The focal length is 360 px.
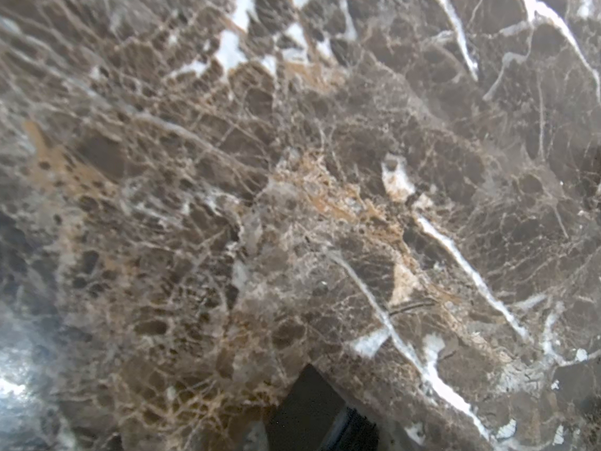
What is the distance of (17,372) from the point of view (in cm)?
9.0

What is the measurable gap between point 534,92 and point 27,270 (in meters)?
0.194

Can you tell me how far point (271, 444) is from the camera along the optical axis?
10.4cm

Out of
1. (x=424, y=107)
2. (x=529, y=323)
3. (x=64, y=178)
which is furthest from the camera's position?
(x=529, y=323)

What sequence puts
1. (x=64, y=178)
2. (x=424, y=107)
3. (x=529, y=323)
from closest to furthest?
(x=64, y=178) < (x=424, y=107) < (x=529, y=323)

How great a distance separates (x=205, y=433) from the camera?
0.106 meters

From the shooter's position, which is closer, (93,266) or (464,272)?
(93,266)

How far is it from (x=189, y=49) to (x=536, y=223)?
6.11 inches

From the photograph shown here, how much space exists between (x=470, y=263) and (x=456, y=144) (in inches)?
1.80

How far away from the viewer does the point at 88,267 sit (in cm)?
9.5

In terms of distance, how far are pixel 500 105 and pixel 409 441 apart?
0.428ft

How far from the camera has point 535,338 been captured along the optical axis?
15.7cm

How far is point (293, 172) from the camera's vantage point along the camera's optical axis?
11.5 centimetres

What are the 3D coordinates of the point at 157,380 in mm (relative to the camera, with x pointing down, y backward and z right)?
(41, -101, -40)

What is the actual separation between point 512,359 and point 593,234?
0.254 feet

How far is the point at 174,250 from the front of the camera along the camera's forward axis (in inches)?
4.04

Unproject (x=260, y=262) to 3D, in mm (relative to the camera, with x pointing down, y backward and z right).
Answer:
(11, -111, -12)

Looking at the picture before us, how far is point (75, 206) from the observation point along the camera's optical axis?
0.095 metres

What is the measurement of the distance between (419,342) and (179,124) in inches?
4.32

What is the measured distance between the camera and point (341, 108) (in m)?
0.121

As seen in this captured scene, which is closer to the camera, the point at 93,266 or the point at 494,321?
the point at 93,266

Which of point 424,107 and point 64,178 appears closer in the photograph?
point 64,178

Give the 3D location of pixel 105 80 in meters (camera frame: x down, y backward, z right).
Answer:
(-0.035, -0.097, -0.050)
